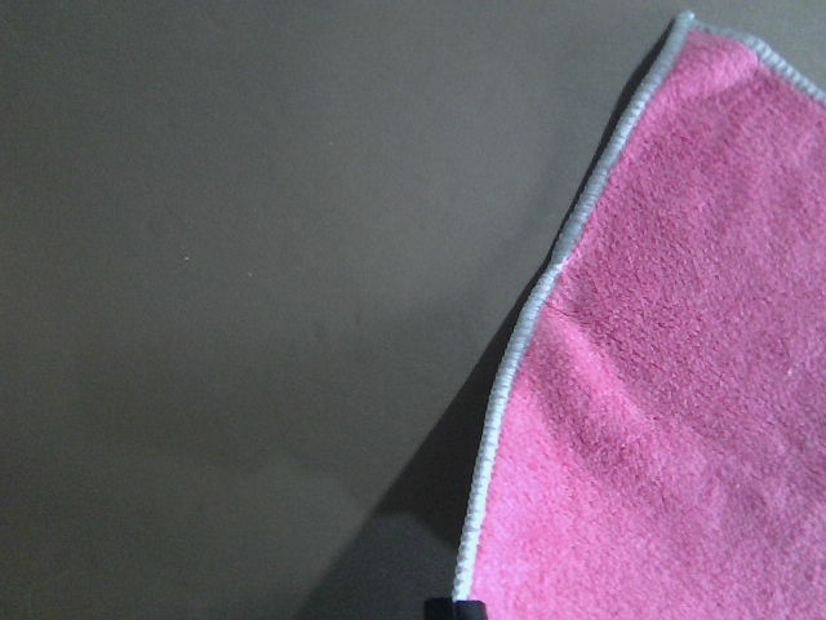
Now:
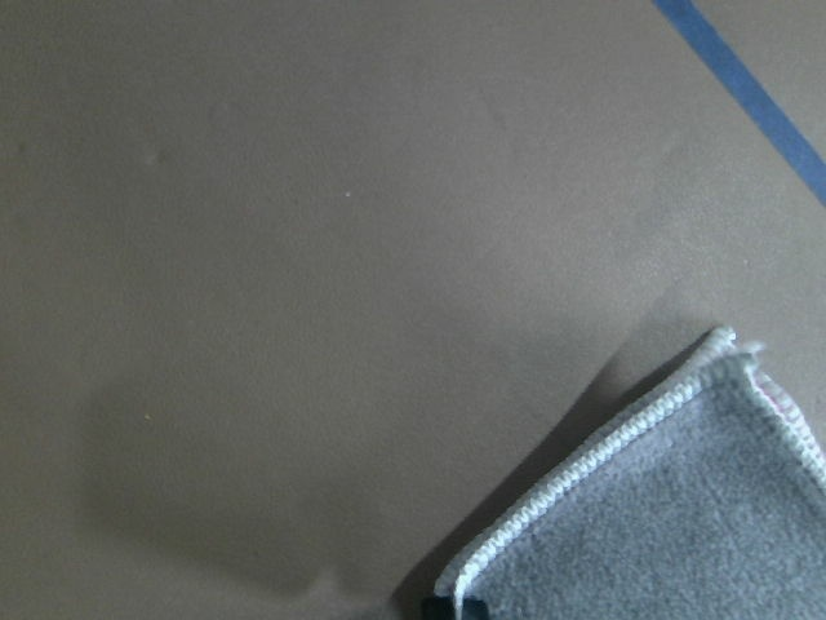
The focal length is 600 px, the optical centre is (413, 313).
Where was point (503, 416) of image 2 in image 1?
[584, 102]
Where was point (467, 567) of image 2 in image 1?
[580, 211]
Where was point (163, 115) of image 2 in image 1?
out of view
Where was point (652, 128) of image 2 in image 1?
out of view
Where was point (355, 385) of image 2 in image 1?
[471, 93]
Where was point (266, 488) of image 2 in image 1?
[423, 173]
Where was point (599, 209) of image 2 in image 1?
out of view
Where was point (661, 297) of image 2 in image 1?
out of view
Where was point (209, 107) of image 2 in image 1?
out of view
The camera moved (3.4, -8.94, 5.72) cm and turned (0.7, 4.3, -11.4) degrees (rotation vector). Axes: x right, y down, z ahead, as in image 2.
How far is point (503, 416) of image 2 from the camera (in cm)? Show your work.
Match in image 1: (584, 102)
Lens distortion: small
With the camera's turn undone = (584, 102) rotated by (-0.7, -4.3, 11.4) degrees = (572, 147)
Shift in y = 147 − 416 = -269 px
Pixels from centre = 147 − 313 = -166 px
Depth = (focal length × move down − pixels from centre × move ahead) / shift = (600 × (-8.94) − (-166) × 5.72) / (-269) = (-5364 − (-949.52)) / (-269) = -4414.48 / (-269) = 16.4 cm
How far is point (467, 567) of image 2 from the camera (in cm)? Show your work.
Match in image 1: (580, 211)
Lens distortion: small
With the camera's turn undone = (580, 211) rotated by (-0.7, -4.3, 11.4) degrees = (548, 250)
Shift in y = 250 − 567 = -317 px
Pixels from centre = 250 − 313 = -63 px
Depth = (focal length × move down − pixels from centre × move ahead) / shift = (600 × (-8.94) − (-63) × 5.72) / (-317) = (-5364 − (-360.36)) / (-317) = -5003.64 / (-317) = 15.8 cm
